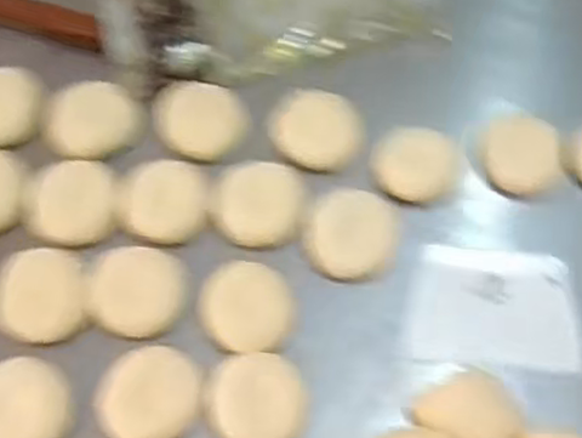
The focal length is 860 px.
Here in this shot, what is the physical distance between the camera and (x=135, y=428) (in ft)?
1.90

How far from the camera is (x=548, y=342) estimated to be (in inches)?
24.70

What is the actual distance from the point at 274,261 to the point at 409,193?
0.12 meters

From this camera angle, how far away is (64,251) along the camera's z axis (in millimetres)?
636

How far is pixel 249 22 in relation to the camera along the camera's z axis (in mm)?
754

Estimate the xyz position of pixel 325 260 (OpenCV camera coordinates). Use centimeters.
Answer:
(2.6, 3.1, 64.2)

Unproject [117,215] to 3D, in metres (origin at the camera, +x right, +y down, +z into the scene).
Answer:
(-0.133, -0.003, 0.656)

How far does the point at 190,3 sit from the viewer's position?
0.75 metres

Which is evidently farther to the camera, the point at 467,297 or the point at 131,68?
the point at 131,68

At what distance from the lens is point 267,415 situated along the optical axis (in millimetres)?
582

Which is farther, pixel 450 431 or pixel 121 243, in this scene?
pixel 121 243

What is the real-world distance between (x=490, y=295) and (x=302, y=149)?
0.602 feet

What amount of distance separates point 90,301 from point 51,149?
5.31 inches

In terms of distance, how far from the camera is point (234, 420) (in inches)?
22.77

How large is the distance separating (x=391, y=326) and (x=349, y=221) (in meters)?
0.08

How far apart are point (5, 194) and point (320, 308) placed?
254 millimetres

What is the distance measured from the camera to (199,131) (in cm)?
67.9

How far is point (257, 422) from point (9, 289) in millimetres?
204

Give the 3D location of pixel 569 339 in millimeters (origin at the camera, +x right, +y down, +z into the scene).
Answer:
(205, 89, 628)

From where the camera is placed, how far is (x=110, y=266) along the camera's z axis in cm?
63.5

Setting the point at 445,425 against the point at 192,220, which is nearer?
the point at 445,425
